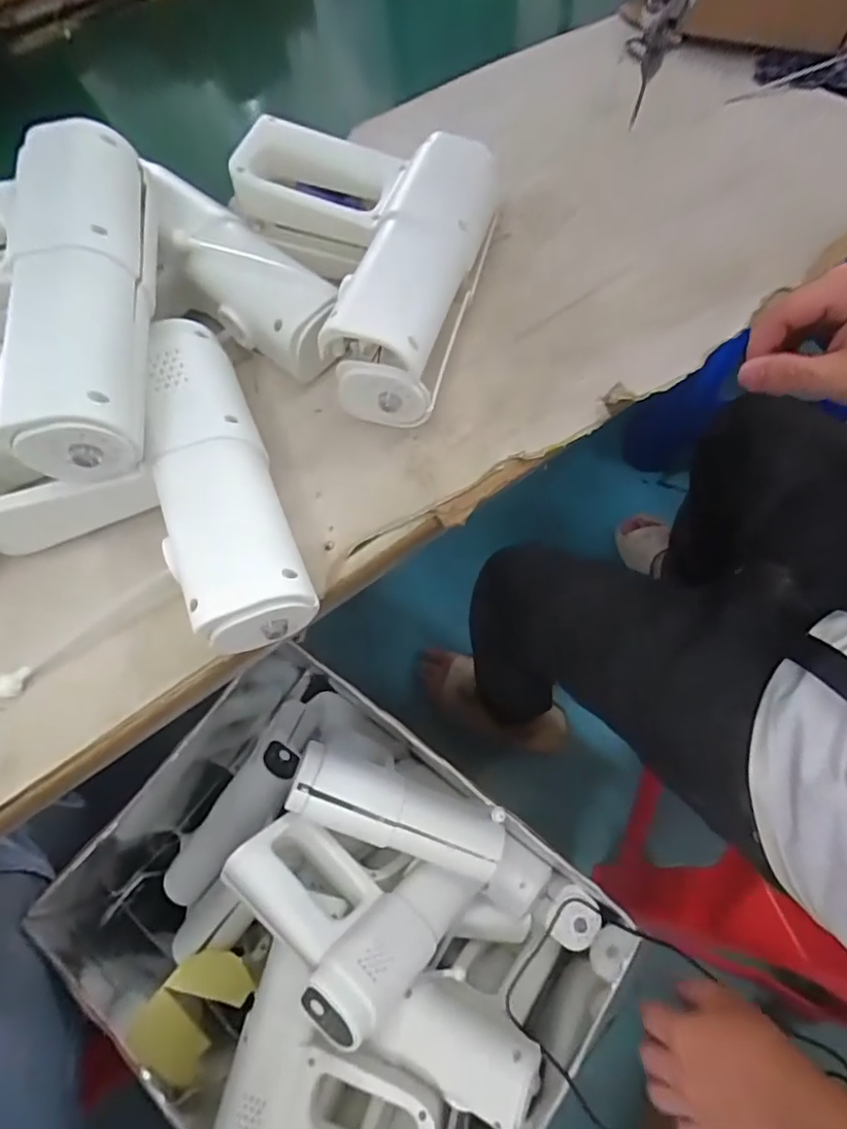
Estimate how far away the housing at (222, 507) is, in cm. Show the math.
Opposite edges: (152, 325), (265, 647)
True span ≈ 20.3 cm
Span in pixels = √((265 - 152)² + (647 - 325)²) = 341 px
Focal length ≈ 580 px
Depth = focal length · true span / span in pixels = 580 · 20.3 / 341 = 34.5 cm
